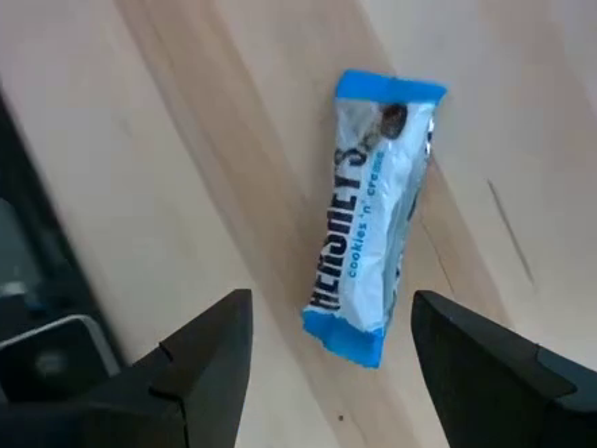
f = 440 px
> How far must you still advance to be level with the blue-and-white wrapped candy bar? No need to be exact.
1 in
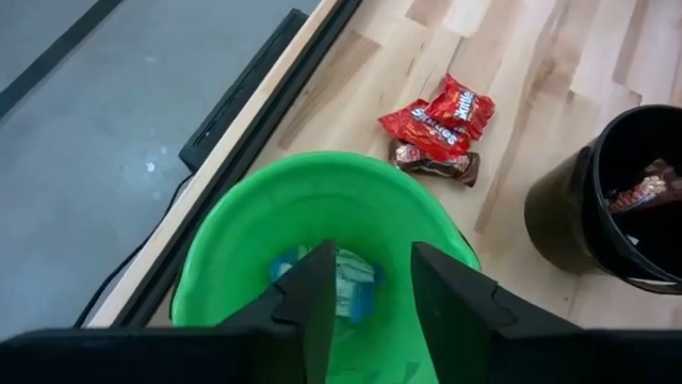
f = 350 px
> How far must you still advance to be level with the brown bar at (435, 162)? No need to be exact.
9 in
